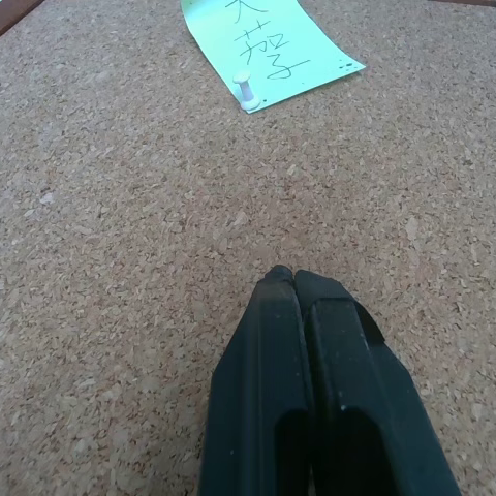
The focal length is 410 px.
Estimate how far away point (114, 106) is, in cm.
15.2
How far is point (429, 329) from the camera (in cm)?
9.9
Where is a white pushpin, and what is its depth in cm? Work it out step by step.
Pixel: (250, 102)
Opposite edges: (238, 73), (252, 108)
Apparent size = √((252 - 238)² + (108 - 73)²) = 38 px
Physical size ≈ 1.3 cm
Depth = focal length × physical size / apparent size = 410 × 1.3 / 38 = 14.0 cm
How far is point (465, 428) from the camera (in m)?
0.086
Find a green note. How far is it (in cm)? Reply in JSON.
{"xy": [269, 38], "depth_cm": 17.5}
